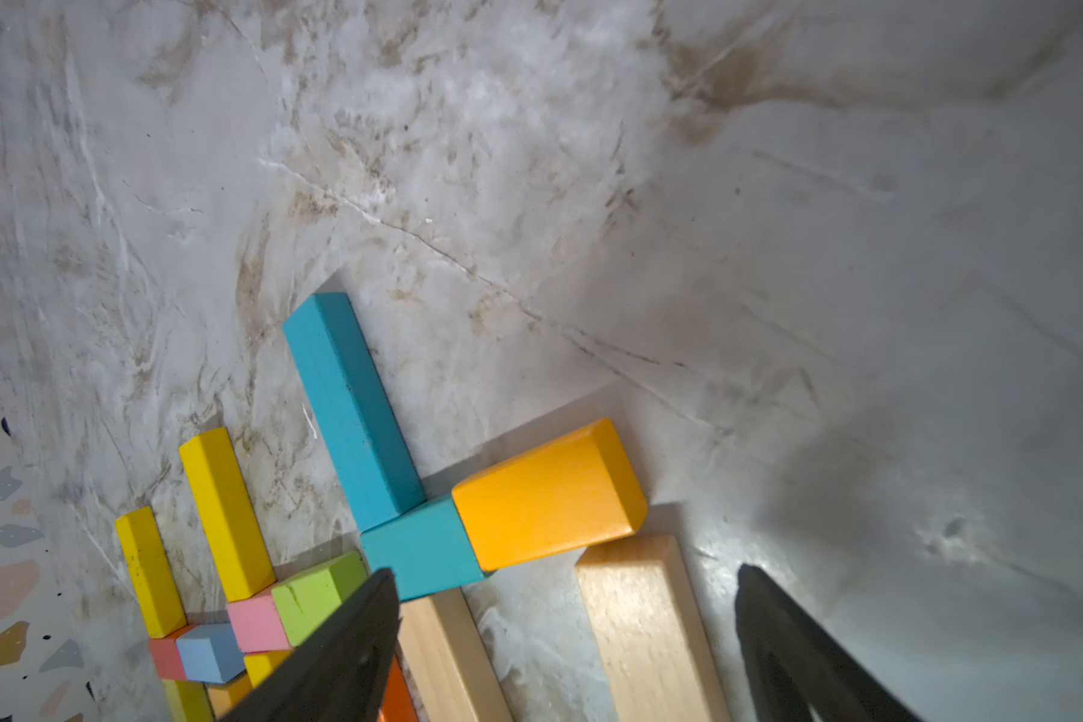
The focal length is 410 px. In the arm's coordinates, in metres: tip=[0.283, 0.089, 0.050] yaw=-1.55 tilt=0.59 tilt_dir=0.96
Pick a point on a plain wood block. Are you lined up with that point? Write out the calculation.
Plain wood block: at (632, 573)
Spot straight below the gripper: (609, 542)
Offset right in the picture ≈ 0.006 m
Offset up in the picture ≈ -0.007 m
Picture right, in the arm's axes = (cos(yaw), sin(yaw)) = (cos(-1.55), sin(-1.55)) = (0.021, -1.000)
Picture up, in the arm's axes = (-sin(yaw), cos(yaw)) = (1.000, 0.021)
Move = offset right * picture right + offset up * picture up = 0.006 * (0.021, -1.000) + (-0.007) * (1.000, 0.021) = (-0.007, -0.006) m
New position = tip + move = (0.283, 0.089) + (-0.007, -0.006) = (0.276, 0.083) m
Distance to move = sqrt((-0.007)^2 + (-0.006)^2) = 0.009 m
Lined up (within 0.02 m)? 0.009 < 0.02, so yes
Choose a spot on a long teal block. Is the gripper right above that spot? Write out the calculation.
Long teal block: at (379, 479)
Spot straight below the gripper: (609, 542)
Offset right in the picture ≈ -0.096 m
Offset up in the picture ≈ -0.001 m
Picture right, in the arm's axes = (cos(yaw), sin(yaw)) = (cos(-1.55), sin(-1.55)) = (0.021, -1.000)
Picture up, in the arm's axes = (-sin(yaw), cos(yaw)) = (1.000, 0.021)
Move = offset right * picture right + offset up * picture up = -0.096 * (0.021, -1.000) + (-0.001) * (1.000, 0.021) = (-0.003, 0.096) m
New position = tip + move = (0.283, 0.089) + (-0.003, 0.096) = (0.280, 0.185) m
Distance to move = sqrt((-0.003)^2 + 0.096^2) = 0.096 m
Lined up (within 0.02 m)? 0.096 >= 0.02, so no
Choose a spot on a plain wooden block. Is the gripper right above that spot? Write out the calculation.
Plain wooden block: at (439, 638)
Spot straight below the gripper: (609, 542)
Offset right in the picture ≈ -0.070 m
Offset up in the picture ≈ -0.056 m
Picture right, in the arm's axes = (cos(yaw), sin(yaw)) = (cos(-1.55), sin(-1.55)) = (0.021, -1.000)
Picture up, in the arm's axes = (-sin(yaw), cos(yaw)) = (1.000, 0.021)
Move = offset right * picture right + offset up * picture up = -0.070 * (0.021, -1.000) + (-0.056) * (1.000, 0.021) = (-0.057, 0.069) m
New position = tip + move = (0.283, 0.089) + (-0.057, 0.069) = (0.226, 0.158) m
Distance to move = sqrt((-0.057)^2 + 0.069^2) = 0.089 m
Lined up (within 0.02 m)? 0.089 >= 0.02, so no
